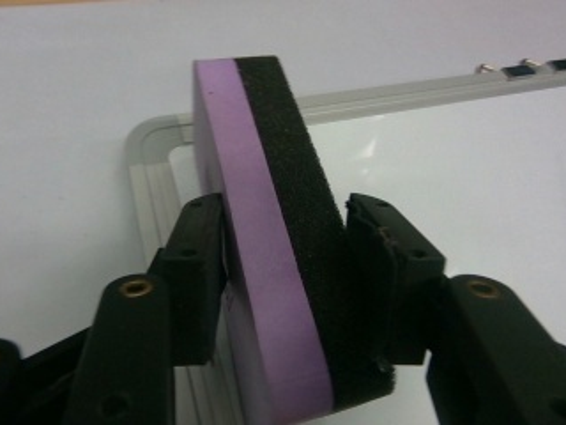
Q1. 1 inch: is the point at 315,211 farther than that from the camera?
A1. Yes.

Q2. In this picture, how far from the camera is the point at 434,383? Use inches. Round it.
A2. 3 inches.

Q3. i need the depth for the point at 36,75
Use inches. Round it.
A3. 7 inches.

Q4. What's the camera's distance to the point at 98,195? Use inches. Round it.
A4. 6 inches.

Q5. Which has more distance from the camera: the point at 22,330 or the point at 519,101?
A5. The point at 519,101.

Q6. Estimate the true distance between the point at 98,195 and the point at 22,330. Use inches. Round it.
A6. 2 inches.

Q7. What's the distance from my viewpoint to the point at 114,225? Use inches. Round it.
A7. 6 inches.

